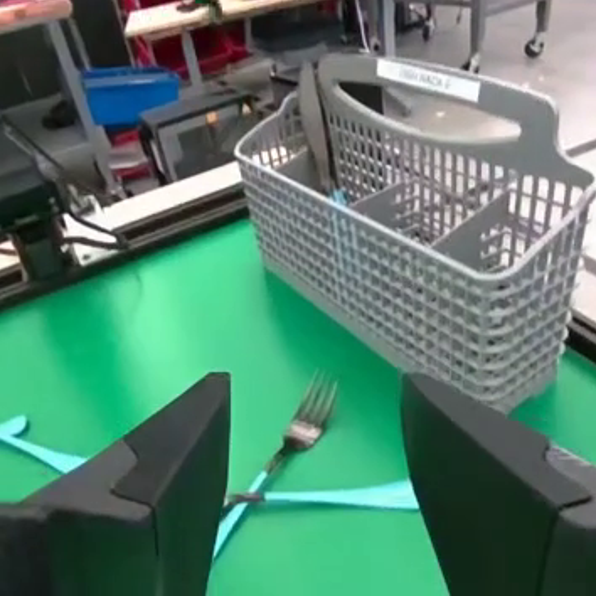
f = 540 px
(1) what's the forward distance to the basket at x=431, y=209 from the fingertips along the approach axis
A rough figure will do.
Solution: 34 cm more.
(2) What's the horizontal offset of the basket from the tool tip in this view? A rough figure will do.
Solution: Roughly 13 cm right.
